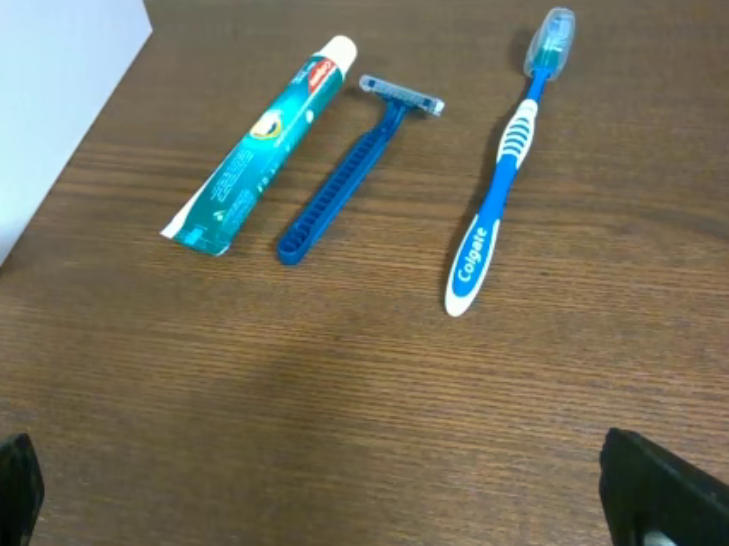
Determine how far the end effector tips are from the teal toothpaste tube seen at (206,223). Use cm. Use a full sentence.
From the end effector fingertips to the teal toothpaste tube seen at (206,223) it is 16.7 cm.
